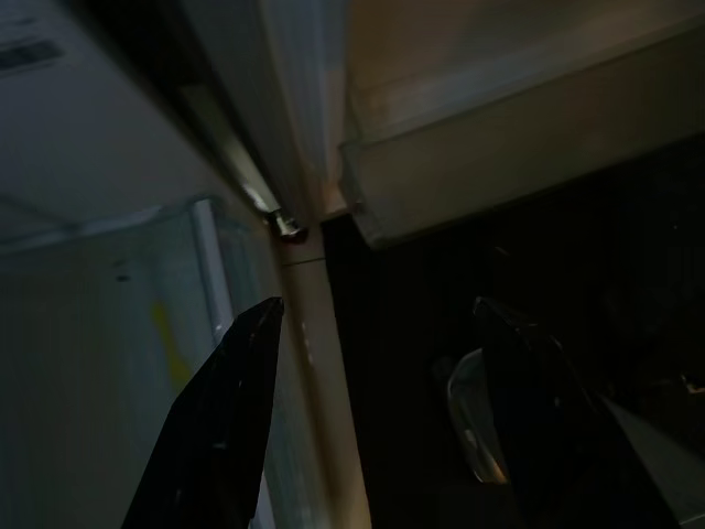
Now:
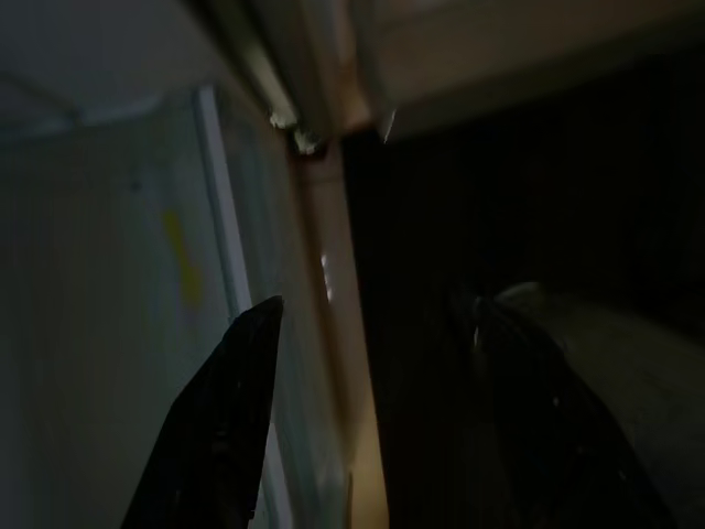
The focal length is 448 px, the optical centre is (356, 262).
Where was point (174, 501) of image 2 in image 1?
on the gripper
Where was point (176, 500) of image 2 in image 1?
on the gripper
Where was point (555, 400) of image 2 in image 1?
on the gripper
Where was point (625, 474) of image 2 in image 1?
on the gripper
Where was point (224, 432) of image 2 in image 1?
on the gripper
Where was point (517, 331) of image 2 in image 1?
on the gripper
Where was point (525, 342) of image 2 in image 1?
on the gripper
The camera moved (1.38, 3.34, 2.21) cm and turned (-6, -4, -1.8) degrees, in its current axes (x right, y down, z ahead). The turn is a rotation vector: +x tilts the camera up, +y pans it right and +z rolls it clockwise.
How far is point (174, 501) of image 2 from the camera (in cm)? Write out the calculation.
In image 1: it moves with the camera, so can't triangulate
Estimated depth ≈ 6.2 cm
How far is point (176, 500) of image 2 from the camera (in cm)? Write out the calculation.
In image 1: it moves with the camera, so can't triangulate
Estimated depth ≈ 6.2 cm
